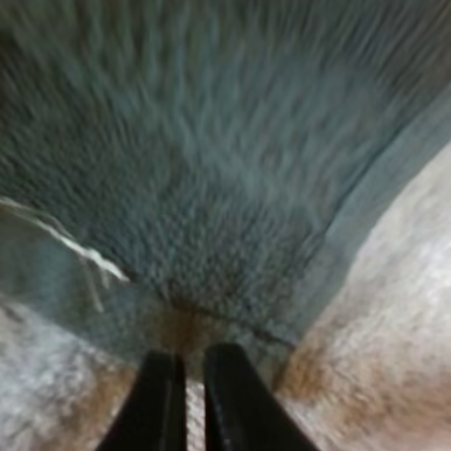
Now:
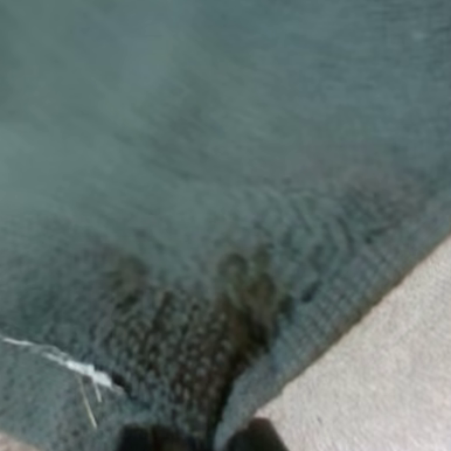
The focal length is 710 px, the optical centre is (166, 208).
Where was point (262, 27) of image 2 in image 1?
out of view
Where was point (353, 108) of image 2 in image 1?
out of view
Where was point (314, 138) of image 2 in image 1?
out of view
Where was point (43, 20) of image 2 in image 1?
out of view
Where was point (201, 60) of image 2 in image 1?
out of view
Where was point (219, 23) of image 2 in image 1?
out of view
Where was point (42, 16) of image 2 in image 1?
out of view
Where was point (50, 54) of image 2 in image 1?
out of view
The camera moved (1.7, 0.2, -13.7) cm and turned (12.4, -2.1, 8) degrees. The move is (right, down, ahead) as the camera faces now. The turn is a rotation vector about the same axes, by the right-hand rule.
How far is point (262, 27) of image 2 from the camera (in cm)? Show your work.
Match in image 1: out of view, so can't triangulate
Estimated depth ≈ 24.4 cm
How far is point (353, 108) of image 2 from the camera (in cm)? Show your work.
Match in image 1: out of view, so can't triangulate
Estimated depth ≈ 24.2 cm
